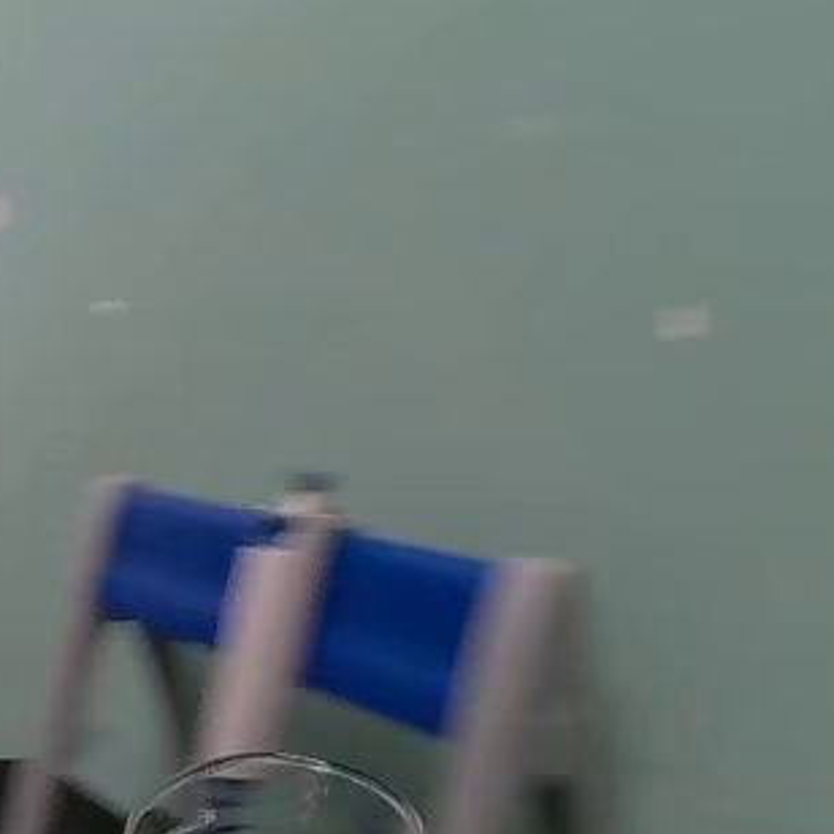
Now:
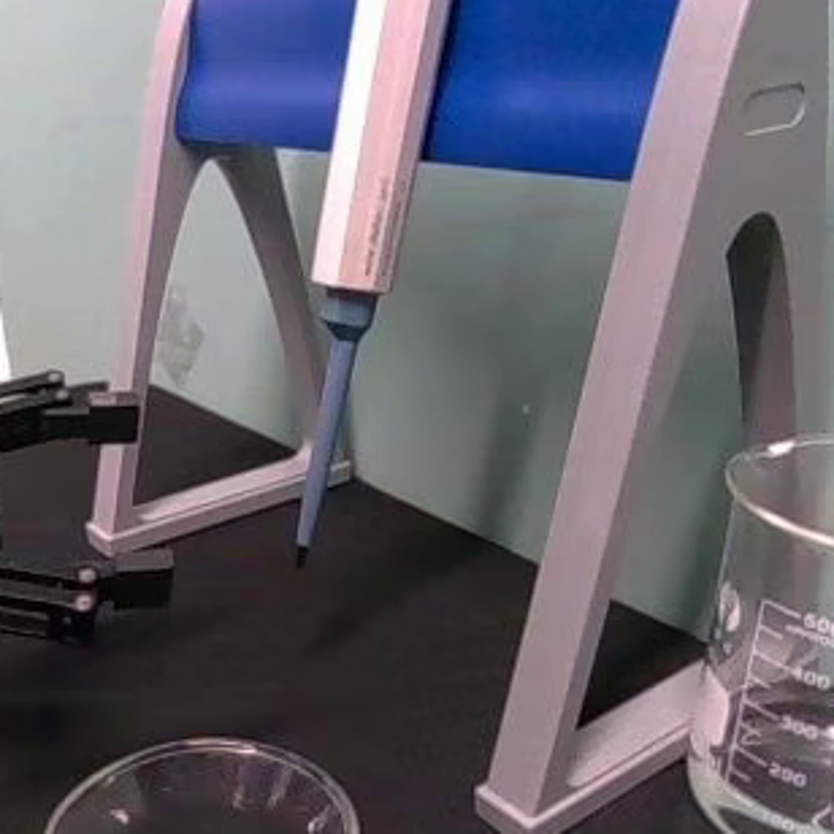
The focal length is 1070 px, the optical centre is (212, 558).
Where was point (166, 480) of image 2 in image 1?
out of view
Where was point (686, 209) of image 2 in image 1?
[488, 779]
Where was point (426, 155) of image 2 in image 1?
[296, 679]
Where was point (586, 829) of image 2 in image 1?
out of view
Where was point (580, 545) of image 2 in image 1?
out of view
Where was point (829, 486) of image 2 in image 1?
out of view
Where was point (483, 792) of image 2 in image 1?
out of view
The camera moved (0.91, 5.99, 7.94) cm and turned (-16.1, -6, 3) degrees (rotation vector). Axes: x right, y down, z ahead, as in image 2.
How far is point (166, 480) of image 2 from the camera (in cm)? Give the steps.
Same point in image 1: out of view, so can't triangulate
Depth by eye: about 65.3 cm
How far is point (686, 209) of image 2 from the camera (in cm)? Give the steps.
Same point in image 1: (488, 779)
Lens distortion: small
Without the rotation = (488, 779) rotated by (16.1, 6, -3) degrees = (610, 459)
Shift in y = 459 - 209 = 250 px
Pixels from centre = 459 - 558 = -99 px
Depth = (focal length * move down - pixels from centre * move ahead) / shift = (1070 * 5.99 - (-99) * 7.94) / 250 = (6409.3 - (-786.06)) / 250 = 7195.36 / 250 = 28.8 cm
